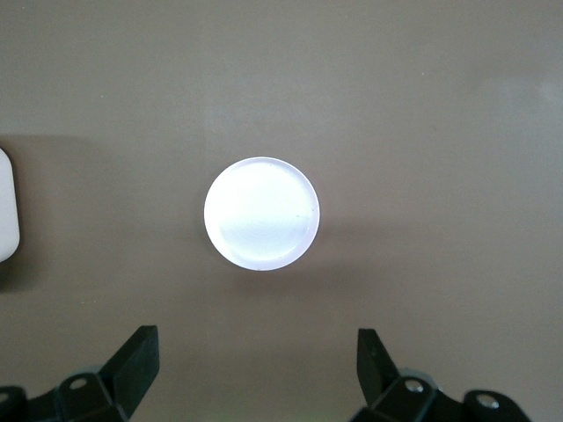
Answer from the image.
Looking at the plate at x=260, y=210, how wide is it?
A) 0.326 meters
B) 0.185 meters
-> B)
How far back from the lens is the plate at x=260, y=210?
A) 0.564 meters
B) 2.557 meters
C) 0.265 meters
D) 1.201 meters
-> A)
